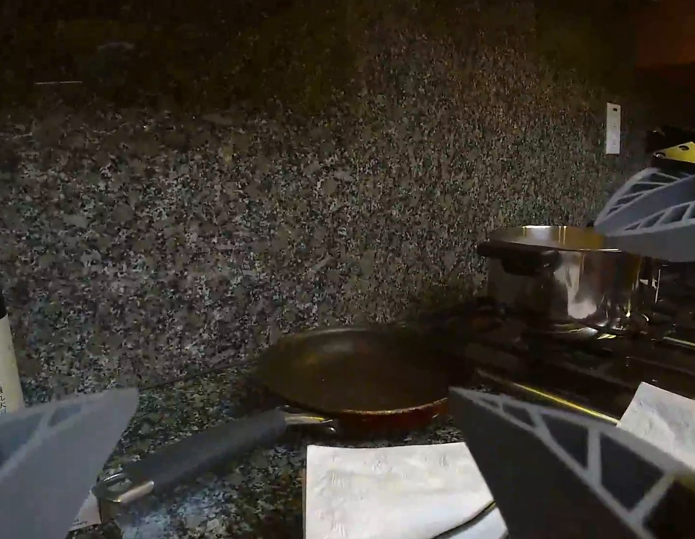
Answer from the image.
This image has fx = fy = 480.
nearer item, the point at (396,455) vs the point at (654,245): The point at (654,245)
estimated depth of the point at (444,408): 40.2 cm
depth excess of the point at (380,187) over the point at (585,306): 13.4 cm
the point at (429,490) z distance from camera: 26.6 cm
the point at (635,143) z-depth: 116.8 cm
